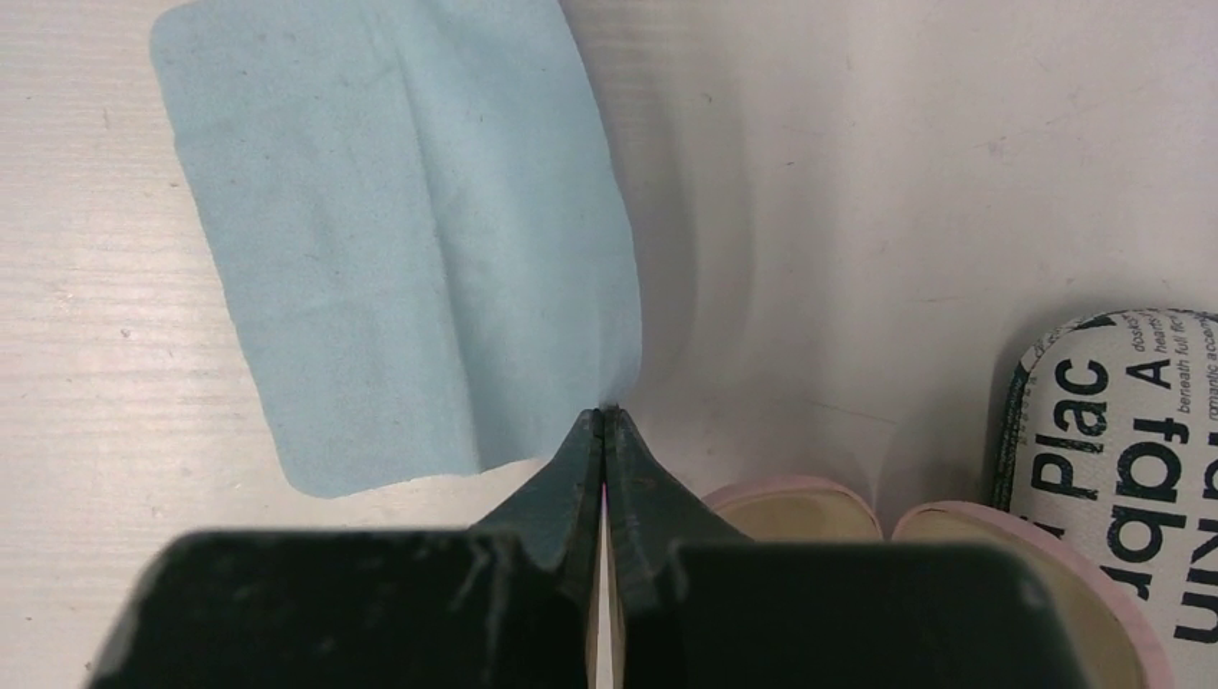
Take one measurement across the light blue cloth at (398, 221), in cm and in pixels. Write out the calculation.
Physical size: about 11.5 cm
Edges: (219, 269), (609, 166)
Apparent size = sqrt((609 - 219)^2 + (269 - 166)^2) = 403 px
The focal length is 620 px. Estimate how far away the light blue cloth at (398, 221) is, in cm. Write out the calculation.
Depth = focal length * physical size / apparent size = 620 * 11.5 / 403 = 17.7 cm
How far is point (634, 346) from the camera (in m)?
0.166
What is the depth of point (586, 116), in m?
0.160
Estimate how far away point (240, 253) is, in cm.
17.6
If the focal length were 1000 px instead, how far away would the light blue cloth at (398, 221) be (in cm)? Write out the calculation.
Depth = focal length * physical size / apparent size = 1000 * 11.5 / 403 = 28.5 cm
